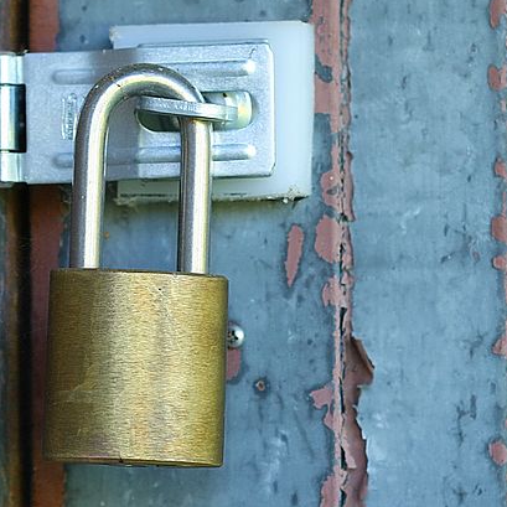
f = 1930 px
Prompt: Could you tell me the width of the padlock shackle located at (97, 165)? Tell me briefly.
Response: Somewhere near 39mm.

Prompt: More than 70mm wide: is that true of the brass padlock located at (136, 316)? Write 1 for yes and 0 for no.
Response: 0

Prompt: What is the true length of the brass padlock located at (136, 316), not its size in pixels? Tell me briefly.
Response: Somewhere around 110mm.

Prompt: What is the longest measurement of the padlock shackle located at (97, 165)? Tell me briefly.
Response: About 60mm.

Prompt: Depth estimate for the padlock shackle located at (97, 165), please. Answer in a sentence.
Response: It's about 547mm away.

